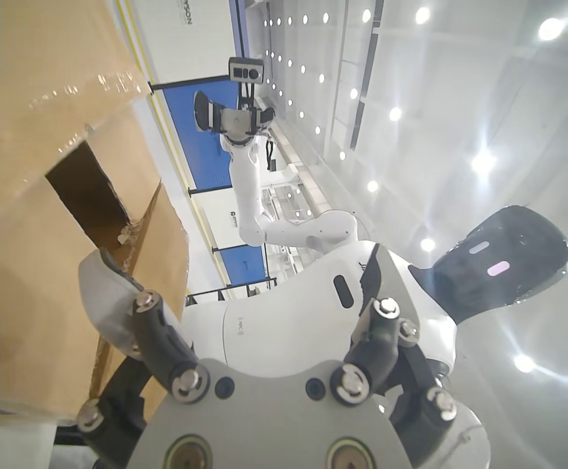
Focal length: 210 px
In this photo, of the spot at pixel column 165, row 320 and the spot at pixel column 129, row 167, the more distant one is the spot at pixel column 129, row 167.
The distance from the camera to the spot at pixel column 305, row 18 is 16.2 feet.
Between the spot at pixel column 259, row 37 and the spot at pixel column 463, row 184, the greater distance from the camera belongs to the spot at pixel column 259, row 37.
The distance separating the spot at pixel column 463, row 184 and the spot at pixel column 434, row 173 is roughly 1.7 feet.
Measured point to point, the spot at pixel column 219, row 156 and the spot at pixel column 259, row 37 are 15.4 feet apart.
